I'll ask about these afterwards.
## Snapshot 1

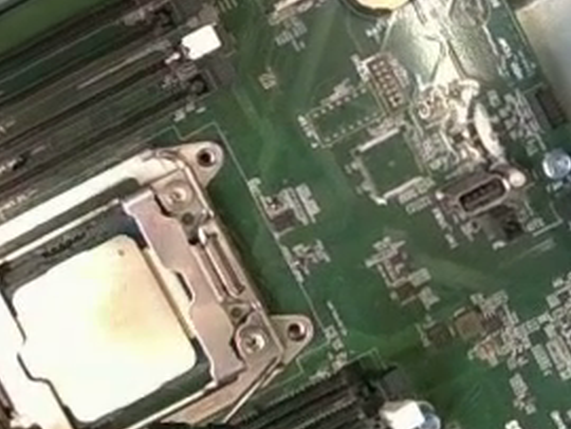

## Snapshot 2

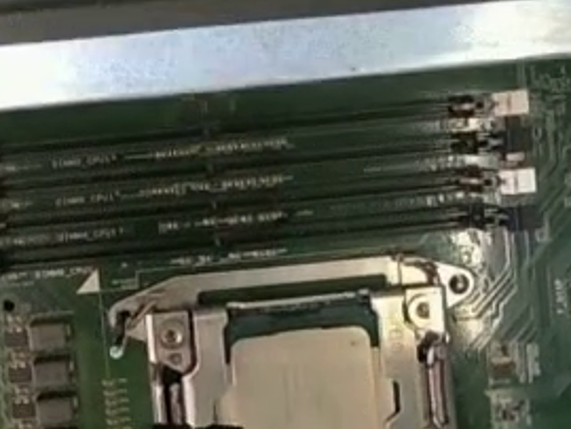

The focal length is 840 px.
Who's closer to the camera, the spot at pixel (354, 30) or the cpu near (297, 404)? The spot at pixel (354, 30).
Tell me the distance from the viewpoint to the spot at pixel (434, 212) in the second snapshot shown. About 245 mm.
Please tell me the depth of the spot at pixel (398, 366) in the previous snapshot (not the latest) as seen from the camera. About 237 mm.
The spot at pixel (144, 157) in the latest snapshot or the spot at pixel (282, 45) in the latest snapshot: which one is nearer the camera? The spot at pixel (282, 45) in the latest snapshot.
